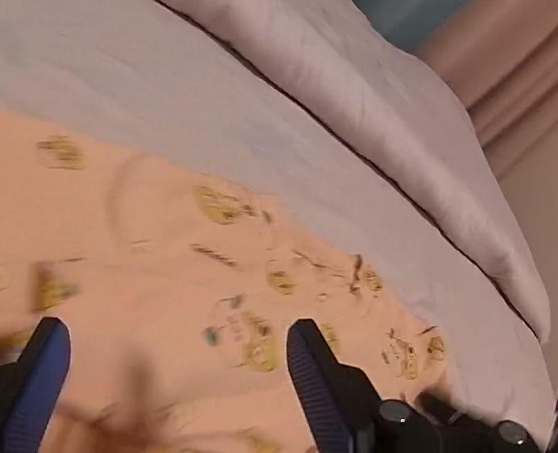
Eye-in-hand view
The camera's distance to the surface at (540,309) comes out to 0.866 m.
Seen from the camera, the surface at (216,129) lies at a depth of 0.355 m.
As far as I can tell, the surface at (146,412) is 0.172 m from the camera.
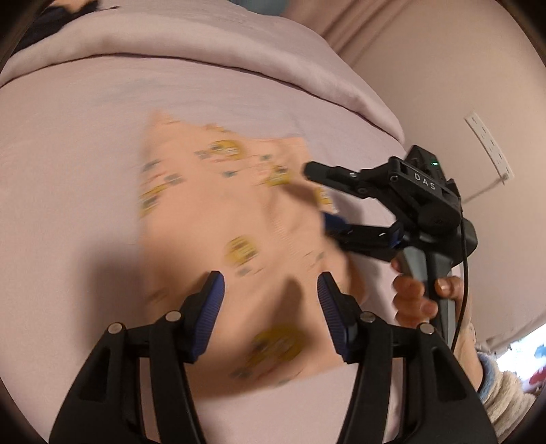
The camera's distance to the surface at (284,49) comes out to 0.357 m.
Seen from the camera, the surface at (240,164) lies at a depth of 0.198 m.
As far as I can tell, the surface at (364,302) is 0.205 m from the camera.
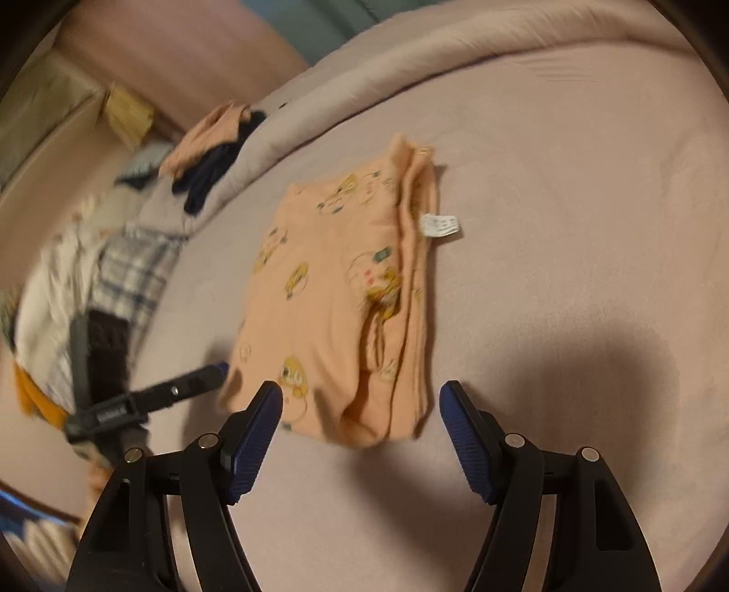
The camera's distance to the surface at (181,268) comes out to 0.649 m.
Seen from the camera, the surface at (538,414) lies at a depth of 0.107 m.
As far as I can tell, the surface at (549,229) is 0.142 m from the camera.
